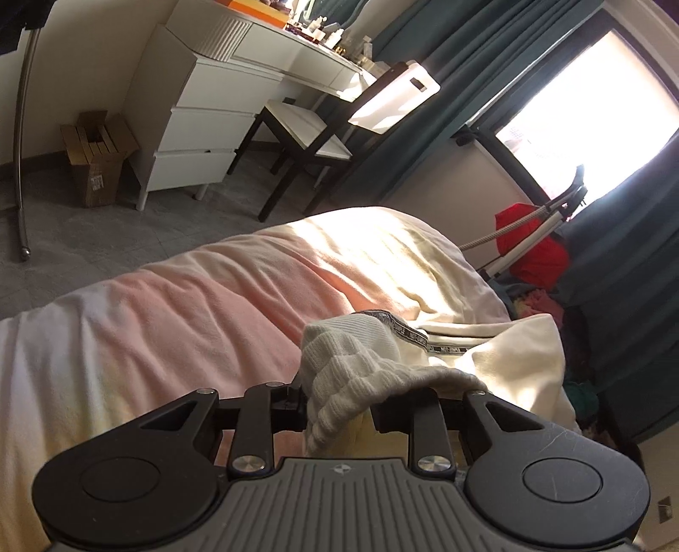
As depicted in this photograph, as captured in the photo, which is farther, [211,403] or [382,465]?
[211,403]

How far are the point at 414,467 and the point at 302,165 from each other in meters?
1.256

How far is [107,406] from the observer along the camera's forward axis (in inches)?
5.64

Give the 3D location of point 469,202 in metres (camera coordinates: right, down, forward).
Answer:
(0.697, -0.510, 1.581)

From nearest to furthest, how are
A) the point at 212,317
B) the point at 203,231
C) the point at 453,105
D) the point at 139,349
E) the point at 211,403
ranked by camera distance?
the point at 211,403 → the point at 139,349 → the point at 212,317 → the point at 203,231 → the point at 453,105

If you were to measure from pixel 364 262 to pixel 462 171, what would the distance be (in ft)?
4.662

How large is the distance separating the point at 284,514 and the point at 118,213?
1236 mm

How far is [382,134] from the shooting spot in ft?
4.239

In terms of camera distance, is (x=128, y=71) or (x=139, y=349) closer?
(x=139, y=349)

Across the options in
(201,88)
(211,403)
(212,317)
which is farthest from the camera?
(201,88)

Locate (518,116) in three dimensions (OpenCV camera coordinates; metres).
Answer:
(0.994, -1.014, 1.373)

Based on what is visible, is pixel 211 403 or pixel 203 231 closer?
pixel 211 403

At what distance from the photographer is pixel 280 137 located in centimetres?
119.0

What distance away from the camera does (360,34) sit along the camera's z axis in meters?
1.271

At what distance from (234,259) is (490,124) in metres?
1.771

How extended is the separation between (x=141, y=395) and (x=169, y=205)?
45.90 inches

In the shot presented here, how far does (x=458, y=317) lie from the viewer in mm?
495

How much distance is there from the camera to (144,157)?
836mm

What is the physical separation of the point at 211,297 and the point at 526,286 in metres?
1.499

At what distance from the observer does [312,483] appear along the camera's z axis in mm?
55

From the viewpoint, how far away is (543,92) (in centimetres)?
123.3

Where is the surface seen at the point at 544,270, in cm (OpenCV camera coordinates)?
(88.7, -11.1, 118.3)

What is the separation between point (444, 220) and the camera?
5.539ft
